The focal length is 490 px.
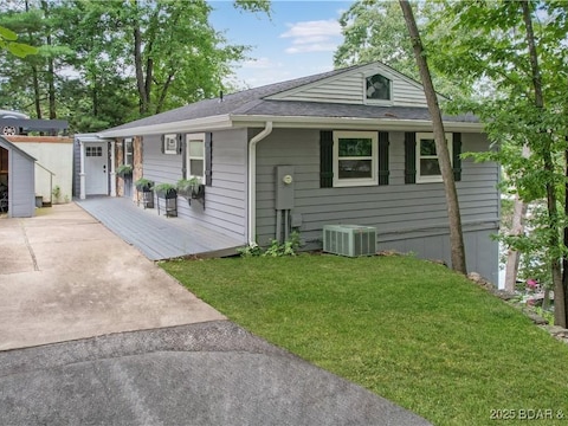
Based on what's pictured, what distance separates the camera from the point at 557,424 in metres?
3.22

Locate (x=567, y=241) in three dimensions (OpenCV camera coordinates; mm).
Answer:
(3797, 390, 6830)

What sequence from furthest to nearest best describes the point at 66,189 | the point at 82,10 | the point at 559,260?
the point at 82,10 → the point at 66,189 → the point at 559,260

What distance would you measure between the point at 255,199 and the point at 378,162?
267cm

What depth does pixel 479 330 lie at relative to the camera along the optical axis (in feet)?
15.9

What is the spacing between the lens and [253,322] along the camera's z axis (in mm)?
4710

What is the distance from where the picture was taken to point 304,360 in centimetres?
391

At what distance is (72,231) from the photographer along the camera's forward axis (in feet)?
31.5

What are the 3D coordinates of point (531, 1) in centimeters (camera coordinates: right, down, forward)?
(319, -273, 653)

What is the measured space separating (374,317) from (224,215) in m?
4.49

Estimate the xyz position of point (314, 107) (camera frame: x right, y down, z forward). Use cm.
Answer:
(54, -191, 886)

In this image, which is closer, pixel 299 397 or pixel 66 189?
pixel 299 397

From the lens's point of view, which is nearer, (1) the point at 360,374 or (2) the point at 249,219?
(1) the point at 360,374

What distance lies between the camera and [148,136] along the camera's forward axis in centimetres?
1343

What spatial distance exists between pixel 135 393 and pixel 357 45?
84.8 ft

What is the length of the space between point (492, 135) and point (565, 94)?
3.12ft

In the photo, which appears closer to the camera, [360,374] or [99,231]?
[360,374]

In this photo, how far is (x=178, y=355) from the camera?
390cm

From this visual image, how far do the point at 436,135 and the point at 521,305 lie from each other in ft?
8.97

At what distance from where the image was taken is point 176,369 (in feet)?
12.0

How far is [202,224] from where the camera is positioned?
978cm

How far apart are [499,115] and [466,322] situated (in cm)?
304

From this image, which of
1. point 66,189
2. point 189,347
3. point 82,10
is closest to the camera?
point 189,347
